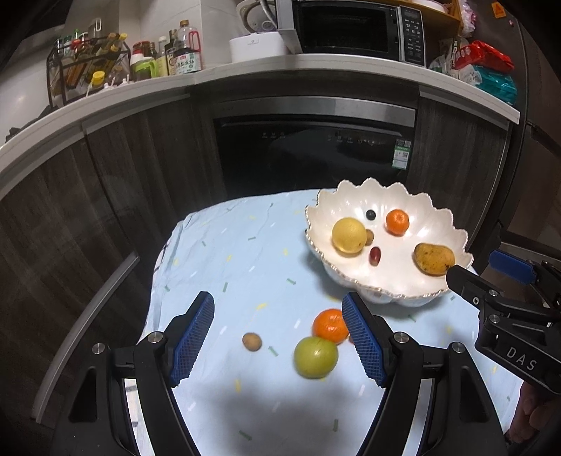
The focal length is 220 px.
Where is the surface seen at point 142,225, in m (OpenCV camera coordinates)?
(-0.351, -0.033, 0.478)

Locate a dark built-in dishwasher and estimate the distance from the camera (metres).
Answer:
(312, 158), 0.586 metres

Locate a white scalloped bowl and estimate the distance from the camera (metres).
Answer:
(403, 277), 0.290 metres

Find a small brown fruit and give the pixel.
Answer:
(251, 341)

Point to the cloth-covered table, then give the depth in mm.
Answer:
(245,253), 366 mm

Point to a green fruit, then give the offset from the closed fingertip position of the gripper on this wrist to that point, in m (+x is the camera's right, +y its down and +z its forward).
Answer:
(316, 357), offset (0.038, 0.083, 0.059)

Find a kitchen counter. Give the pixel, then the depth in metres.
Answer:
[245, 72], 0.439 metres

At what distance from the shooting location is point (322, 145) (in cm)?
55.0

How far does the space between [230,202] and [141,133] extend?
0.29 m

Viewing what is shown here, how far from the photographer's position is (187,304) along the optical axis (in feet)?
0.93

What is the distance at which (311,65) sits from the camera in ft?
1.27

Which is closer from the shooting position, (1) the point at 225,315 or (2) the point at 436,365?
(2) the point at 436,365

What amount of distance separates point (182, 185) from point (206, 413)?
23.58 inches

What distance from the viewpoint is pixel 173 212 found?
58.6 cm

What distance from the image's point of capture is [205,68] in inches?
22.85

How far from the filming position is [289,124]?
0.54 m

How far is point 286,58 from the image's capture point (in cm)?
38.8

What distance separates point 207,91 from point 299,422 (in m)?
0.78

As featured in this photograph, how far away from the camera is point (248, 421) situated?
166mm

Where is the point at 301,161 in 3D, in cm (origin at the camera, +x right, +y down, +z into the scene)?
(6.8, -22.5, 60.4)

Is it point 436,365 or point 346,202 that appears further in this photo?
point 346,202

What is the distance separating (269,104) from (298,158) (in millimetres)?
180

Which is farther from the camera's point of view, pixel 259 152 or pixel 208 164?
pixel 208 164
